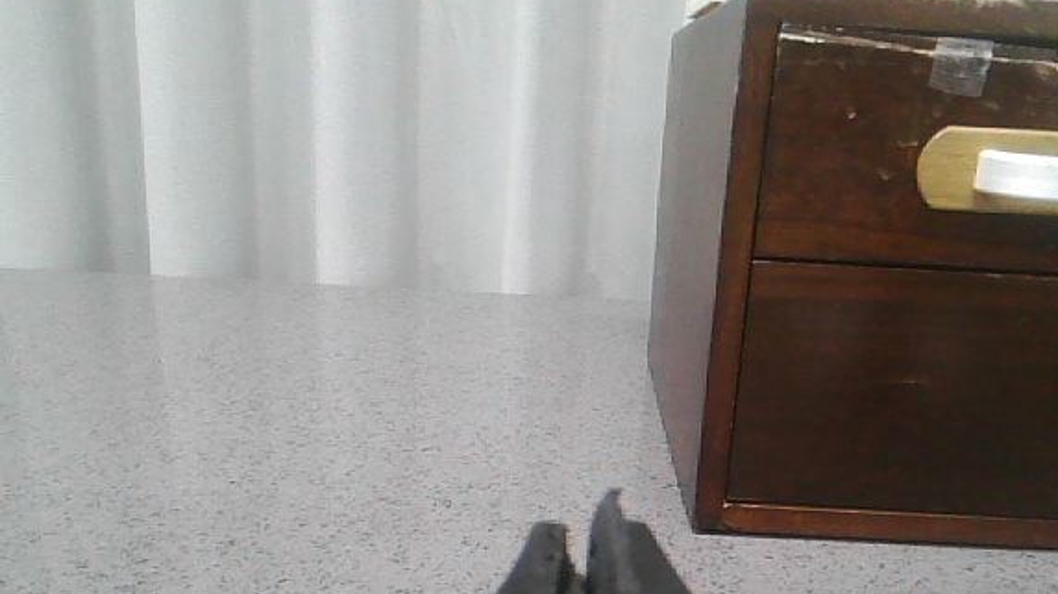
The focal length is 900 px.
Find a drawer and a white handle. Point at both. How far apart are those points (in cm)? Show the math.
Drawer: at (934, 393), depth ≈ 35.7 cm
White handle: at (1018, 176), depth ≈ 30.7 cm
Gap across the image ≈ 7.4 cm
Depth gap = 35.7 - 30.7 = 5.0 cm
Total distance = sqrt(gap across the image^2 + depth gap^2) = sqrt(7.4^2 + 5.0^2) = 8.9 cm
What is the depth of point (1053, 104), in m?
0.325
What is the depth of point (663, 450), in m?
0.462
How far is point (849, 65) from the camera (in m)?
0.320
